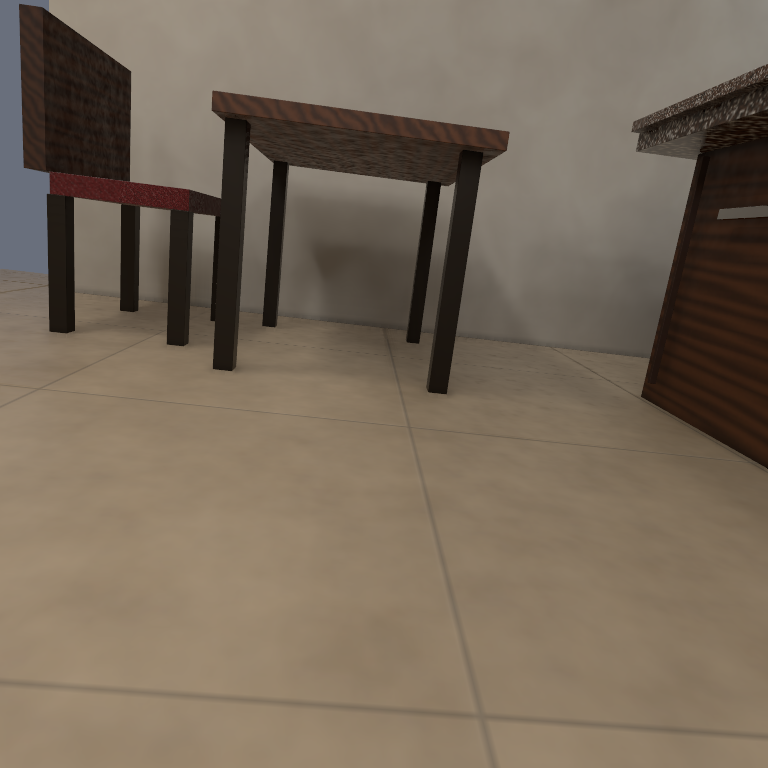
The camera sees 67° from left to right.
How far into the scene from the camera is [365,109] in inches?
109.26

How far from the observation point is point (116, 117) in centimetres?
230.9

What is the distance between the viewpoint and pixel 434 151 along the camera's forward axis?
1.73 meters

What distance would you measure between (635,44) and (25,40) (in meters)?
2.57

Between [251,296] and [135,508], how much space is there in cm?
221.0

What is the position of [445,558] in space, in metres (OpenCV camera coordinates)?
(0.091, 0.258, 0.849)

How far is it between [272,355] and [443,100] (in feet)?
5.30

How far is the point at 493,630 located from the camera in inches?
27.54

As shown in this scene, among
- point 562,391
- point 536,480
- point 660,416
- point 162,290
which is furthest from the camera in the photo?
point 162,290

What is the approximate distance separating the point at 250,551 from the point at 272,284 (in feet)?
6.36

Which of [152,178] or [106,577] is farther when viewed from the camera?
[152,178]

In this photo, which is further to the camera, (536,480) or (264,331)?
(264,331)

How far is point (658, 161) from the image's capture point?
288.4 cm

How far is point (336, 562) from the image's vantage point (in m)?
0.80

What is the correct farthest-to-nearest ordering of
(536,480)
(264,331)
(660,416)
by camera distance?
(264,331) > (660,416) > (536,480)

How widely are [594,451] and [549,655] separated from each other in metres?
0.84

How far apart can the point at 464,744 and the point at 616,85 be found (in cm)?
306.5

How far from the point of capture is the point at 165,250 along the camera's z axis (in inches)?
114.23

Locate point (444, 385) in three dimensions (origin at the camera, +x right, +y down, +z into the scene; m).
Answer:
(0.190, 0.005, 1.801)

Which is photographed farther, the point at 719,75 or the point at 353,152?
the point at 719,75

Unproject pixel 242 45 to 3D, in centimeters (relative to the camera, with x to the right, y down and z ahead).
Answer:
(-66.2, -158.5, 268.8)

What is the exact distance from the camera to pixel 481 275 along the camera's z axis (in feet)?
9.81

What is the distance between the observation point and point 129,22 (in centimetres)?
264.8
